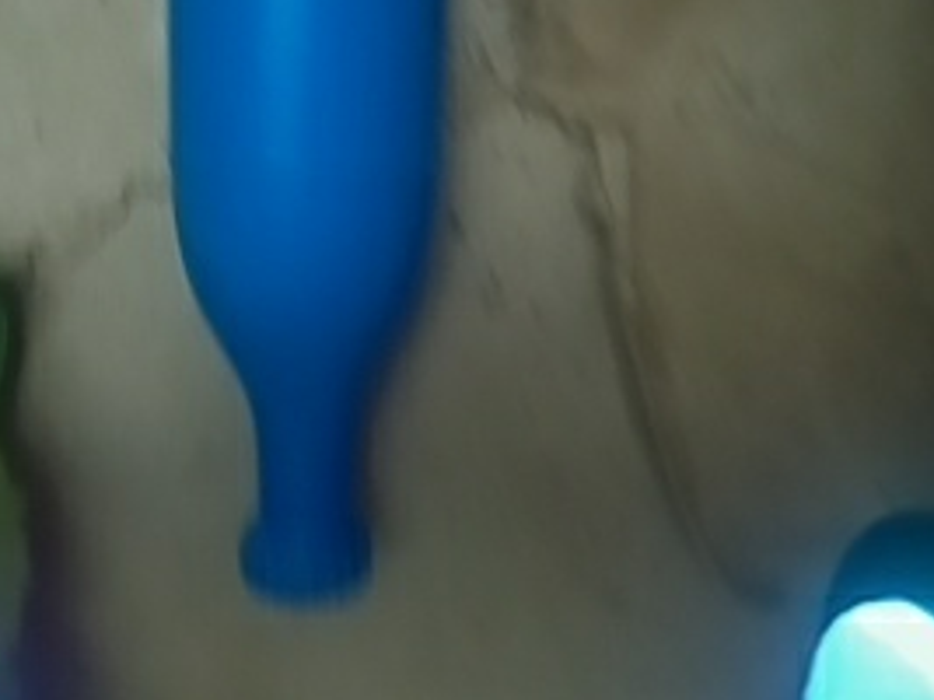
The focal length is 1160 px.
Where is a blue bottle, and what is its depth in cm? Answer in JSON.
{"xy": [309, 64], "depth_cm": 13.3}
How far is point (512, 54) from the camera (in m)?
0.16
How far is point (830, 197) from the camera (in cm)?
15.8
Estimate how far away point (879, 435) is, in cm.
15.8
